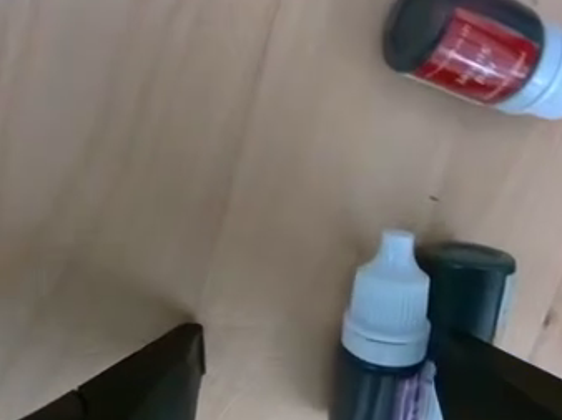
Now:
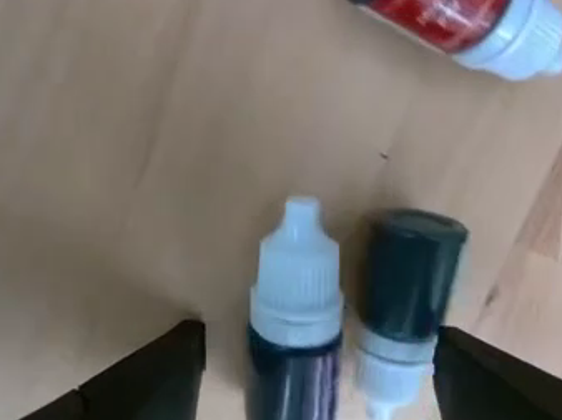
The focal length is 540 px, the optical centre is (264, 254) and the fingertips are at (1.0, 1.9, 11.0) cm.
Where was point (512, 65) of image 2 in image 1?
[550, 107]
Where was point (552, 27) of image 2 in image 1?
out of view
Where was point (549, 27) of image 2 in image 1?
out of view
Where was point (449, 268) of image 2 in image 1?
[498, 295]
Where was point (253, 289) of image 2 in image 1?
[346, 313]
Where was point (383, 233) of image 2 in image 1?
[433, 265]
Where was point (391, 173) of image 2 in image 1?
[441, 212]
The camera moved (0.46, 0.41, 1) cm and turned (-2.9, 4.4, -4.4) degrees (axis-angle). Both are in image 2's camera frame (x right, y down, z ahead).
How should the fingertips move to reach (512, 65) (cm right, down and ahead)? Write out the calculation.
Match in image 1: (550, 107)
Lens distortion: small
Without the rotation = (550, 107) rotated by (2.9, -4.4, 4.4) degrees = (513, 104)
Shift in y = 104 - 65 = 39 px
Pixels from centre = 104 - 254 = -150 px
Depth = (focal length · move down - pixels from centre · move ahead) / shift = (540 · 0.41 - (-150) · 1) / 39 = (221.4 - (-150)) / 39 = 371.4 / 39 = 9.5 cm
Right of the camera = (x - centre x) · depth / focal length = (512 - 264) · 9.5 / 540 = 4.4 cm
Down from the camera = (y - centre y) · depth / focal length = (65 - 254) · 9.5 / 540 = -3.3 cm
Offset = (right, down, depth) - fingertips = (4.4, -3.3, 9.5) - (1.0, 1.9, 11.0) = (3.4, -5.2, -1.5) cm
Between the fingers? no
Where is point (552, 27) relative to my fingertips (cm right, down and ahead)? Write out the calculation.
Match in image 1: out of view, so can't triangulate
Estimated depth ≈ 9.1 cm
Right of the camera = (x - centre x) · depth / focal length = (552 - 264) · 9.1 / 540 = 4.9 cm
Down from the camera = (y - centre y) · depth / focal length = (27 - 254) · 9.1 / 540 = -3.8 cm
Offset = (right, down, depth) - fingertips = (4.9, -3.8, 9.1) - (1.0, 1.9, 11.0) = (3.9, -5.7, -1.9) cm
Between the fingers? no
